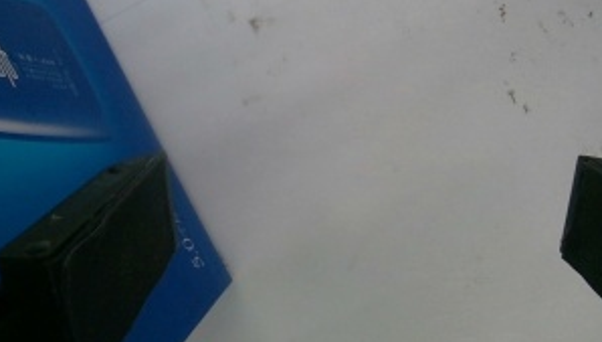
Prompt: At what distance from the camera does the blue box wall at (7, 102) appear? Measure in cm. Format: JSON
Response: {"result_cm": 15.1}

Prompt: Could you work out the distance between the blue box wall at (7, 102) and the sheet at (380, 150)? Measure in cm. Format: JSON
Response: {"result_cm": 16.8}

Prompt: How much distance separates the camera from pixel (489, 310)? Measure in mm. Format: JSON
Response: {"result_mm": 243}

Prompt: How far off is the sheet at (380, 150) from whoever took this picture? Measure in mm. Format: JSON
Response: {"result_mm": 239}

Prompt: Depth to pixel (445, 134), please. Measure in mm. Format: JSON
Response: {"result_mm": 234}

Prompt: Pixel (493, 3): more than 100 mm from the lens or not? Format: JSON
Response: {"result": true}

